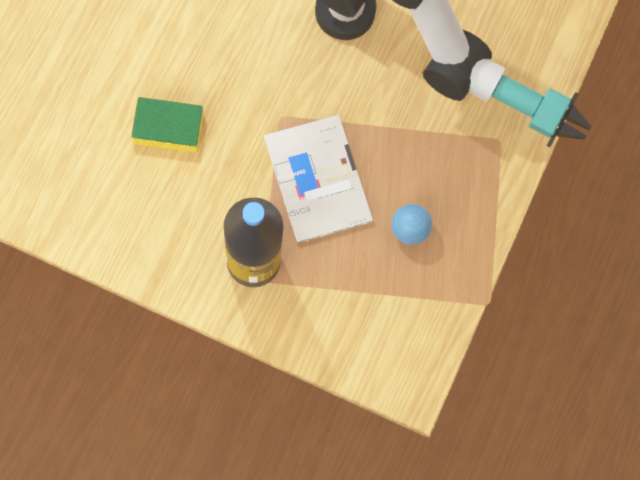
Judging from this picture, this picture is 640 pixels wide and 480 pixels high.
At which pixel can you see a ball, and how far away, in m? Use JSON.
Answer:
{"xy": [411, 224], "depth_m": 2.225}

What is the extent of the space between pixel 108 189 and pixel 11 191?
158 mm

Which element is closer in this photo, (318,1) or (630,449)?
(318,1)

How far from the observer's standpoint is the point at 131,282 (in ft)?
7.38

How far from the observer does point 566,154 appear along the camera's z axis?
3.01 m

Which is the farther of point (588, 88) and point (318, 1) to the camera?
point (588, 88)

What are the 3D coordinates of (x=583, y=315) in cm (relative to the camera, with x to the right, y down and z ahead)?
(55.4, 15.9, 292.6)

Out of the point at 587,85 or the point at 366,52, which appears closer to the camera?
the point at 366,52

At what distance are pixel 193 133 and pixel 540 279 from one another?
983 millimetres

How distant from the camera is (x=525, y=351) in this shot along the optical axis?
9.521ft

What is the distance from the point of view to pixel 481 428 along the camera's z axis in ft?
9.38

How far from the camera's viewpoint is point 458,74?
7.156ft

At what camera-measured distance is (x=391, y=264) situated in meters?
2.28

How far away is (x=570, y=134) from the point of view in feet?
7.21

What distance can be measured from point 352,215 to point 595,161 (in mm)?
918

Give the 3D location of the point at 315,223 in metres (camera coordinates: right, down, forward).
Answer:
(-0.007, -0.027, 2.272)

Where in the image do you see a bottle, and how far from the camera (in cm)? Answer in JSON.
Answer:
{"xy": [253, 241], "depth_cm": 200.7}

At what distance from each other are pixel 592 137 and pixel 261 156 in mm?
993

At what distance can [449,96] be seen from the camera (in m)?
2.24
